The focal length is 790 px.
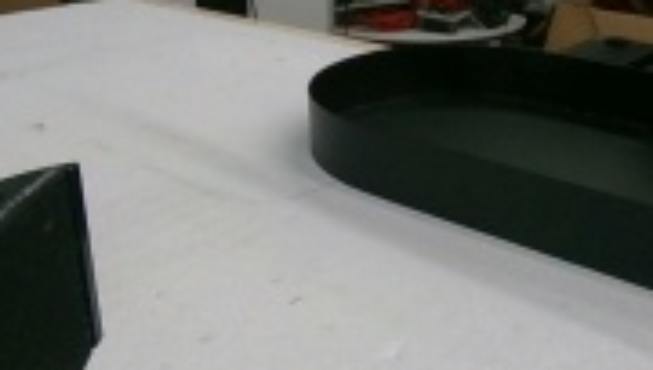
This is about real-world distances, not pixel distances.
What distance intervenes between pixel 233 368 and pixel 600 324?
0.364 feet

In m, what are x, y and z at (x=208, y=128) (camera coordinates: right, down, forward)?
(-0.061, -0.030, 0.416)

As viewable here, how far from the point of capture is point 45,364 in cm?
8.3

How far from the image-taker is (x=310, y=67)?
0.530 m

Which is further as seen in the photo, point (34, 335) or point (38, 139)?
point (38, 139)

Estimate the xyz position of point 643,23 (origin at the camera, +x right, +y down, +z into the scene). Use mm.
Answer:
(1067, -542, 2565)

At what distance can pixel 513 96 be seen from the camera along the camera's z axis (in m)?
0.434

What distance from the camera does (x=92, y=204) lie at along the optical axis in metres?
0.329

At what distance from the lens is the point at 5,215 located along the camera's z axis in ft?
0.250

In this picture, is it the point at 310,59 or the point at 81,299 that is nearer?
the point at 81,299

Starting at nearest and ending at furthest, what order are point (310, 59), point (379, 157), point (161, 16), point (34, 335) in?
point (34, 335) < point (379, 157) < point (310, 59) < point (161, 16)

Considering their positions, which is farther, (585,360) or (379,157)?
(379,157)

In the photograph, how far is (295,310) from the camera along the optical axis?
0.825ft

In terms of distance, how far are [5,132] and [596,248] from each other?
298mm

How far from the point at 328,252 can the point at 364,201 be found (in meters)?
0.046

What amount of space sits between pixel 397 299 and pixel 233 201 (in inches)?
3.90

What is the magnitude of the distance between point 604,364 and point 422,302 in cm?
6.0

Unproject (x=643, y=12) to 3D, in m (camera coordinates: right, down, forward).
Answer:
(1.158, -0.628, 2.784)

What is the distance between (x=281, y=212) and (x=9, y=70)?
0.297 meters

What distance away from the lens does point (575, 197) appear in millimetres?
265

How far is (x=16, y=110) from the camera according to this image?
0.445 m

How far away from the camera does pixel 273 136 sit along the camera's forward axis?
1.322 feet

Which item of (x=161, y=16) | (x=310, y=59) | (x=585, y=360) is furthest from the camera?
(x=161, y=16)
